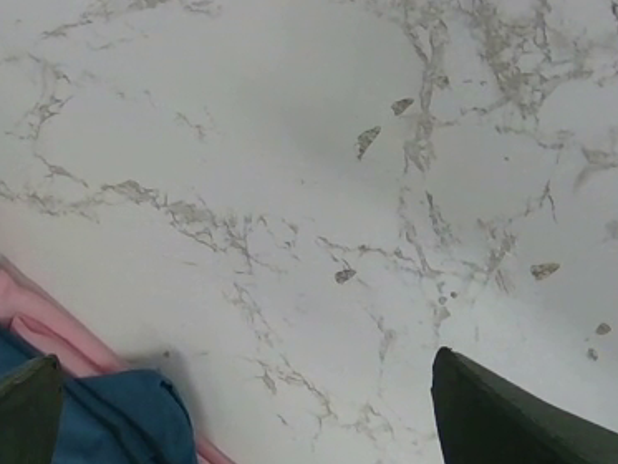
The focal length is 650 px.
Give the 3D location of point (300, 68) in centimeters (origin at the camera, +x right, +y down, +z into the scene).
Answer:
(-0.4, -7.1, 29.2)

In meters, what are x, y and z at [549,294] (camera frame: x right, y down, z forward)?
(0.099, 0.026, 0.278)

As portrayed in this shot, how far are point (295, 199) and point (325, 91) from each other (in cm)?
5.0

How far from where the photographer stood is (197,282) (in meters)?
0.332

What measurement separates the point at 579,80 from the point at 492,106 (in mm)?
32

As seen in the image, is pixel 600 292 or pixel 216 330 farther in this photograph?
pixel 216 330

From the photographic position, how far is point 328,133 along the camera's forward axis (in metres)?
0.293

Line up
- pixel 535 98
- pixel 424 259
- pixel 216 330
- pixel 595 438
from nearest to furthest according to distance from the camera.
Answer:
1. pixel 595 438
2. pixel 535 98
3. pixel 424 259
4. pixel 216 330

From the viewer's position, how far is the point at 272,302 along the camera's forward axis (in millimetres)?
320

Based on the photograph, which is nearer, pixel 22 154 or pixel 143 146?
pixel 143 146

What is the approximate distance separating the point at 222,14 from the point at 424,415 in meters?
0.207

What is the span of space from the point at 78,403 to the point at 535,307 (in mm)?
238

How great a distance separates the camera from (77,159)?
1.114ft

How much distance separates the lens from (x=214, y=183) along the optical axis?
12.46 inches

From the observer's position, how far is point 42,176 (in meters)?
0.349

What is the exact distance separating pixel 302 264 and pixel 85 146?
13.1cm

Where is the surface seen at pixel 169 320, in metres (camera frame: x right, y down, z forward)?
(-0.075, 0.048, 0.342)

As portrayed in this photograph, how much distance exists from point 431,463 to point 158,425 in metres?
0.142

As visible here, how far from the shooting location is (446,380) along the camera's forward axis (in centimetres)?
14.1

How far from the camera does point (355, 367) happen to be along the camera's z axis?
313mm

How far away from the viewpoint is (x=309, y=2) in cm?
28.5

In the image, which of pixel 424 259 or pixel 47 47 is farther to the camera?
pixel 47 47

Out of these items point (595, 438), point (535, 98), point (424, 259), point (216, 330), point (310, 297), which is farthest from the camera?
point (216, 330)
